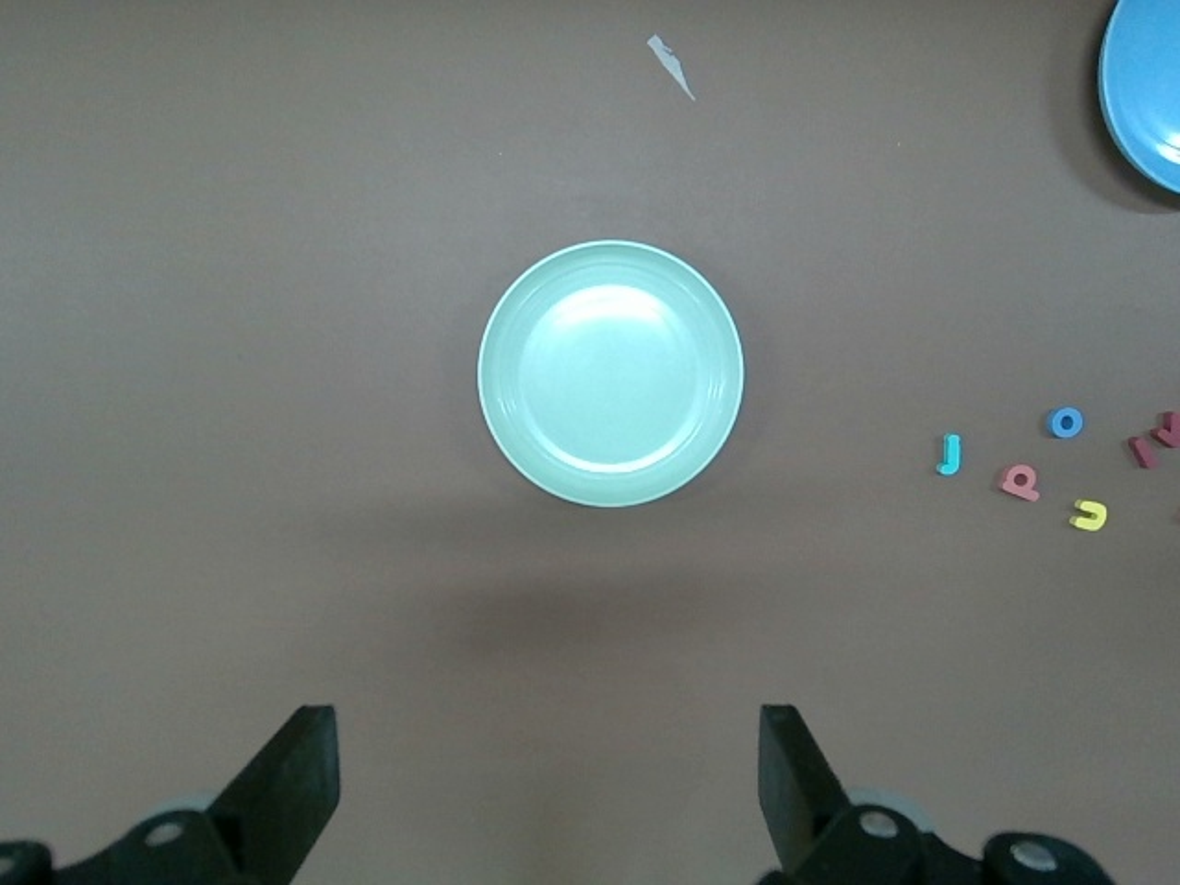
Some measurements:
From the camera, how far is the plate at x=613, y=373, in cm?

55.2

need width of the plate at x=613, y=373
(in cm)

19.7

